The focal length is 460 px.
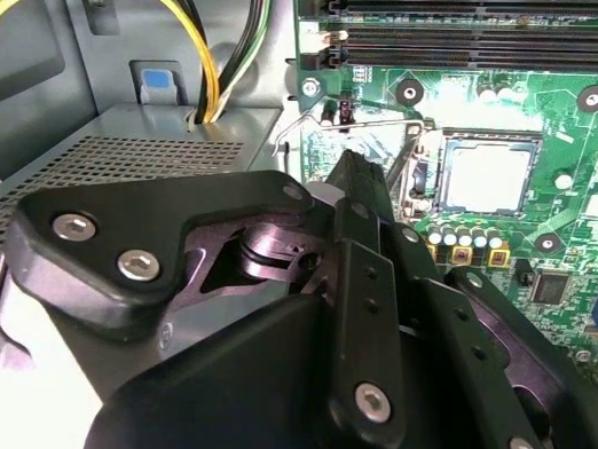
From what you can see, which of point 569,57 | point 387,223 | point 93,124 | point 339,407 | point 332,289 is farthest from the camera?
point 93,124

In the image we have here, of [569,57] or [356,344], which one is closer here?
[356,344]

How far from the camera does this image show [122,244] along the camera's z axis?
0.242 feet

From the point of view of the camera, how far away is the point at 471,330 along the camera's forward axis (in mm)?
90

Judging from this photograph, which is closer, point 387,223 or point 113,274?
point 113,274

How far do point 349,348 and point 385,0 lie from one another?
0.14 meters

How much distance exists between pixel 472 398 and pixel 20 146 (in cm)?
20.2

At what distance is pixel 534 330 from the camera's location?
0.359 ft

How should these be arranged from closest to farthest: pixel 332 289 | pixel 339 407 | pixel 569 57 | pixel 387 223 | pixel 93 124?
pixel 339 407, pixel 332 289, pixel 387 223, pixel 569 57, pixel 93 124

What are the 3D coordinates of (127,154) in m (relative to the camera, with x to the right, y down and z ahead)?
(-0.068, -0.028, 0.183)

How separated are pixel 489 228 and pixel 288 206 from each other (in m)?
0.15

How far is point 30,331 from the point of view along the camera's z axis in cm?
7.2

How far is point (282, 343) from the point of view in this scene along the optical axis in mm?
77

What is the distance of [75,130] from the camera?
0.23m

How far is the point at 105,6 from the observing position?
20.6 cm

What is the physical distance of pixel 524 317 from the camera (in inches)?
4.44

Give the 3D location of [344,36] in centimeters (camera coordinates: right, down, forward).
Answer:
(1.8, -7.6, 17.9)

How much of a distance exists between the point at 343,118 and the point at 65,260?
0.498 feet

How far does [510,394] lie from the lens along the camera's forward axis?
0.08 m

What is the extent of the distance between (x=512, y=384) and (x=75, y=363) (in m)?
0.09

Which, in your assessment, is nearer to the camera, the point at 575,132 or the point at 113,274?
the point at 113,274

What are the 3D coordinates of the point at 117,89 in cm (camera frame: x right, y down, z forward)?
(-9.0, -6.7, 22.8)

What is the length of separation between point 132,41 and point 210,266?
6.12 inches
